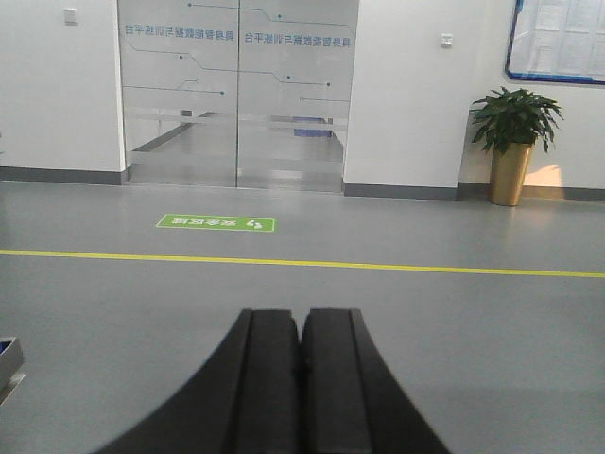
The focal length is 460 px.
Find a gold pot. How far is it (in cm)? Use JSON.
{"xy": [509, 165], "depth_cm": 376.8}
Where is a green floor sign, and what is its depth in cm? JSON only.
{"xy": [175, 221], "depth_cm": 302.9}
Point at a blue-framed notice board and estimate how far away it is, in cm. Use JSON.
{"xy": [558, 37], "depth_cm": 378.1}
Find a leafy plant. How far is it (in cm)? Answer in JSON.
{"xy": [513, 117], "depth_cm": 355.6}
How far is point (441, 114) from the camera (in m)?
3.720
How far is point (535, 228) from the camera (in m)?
3.294
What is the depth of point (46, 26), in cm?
347.1
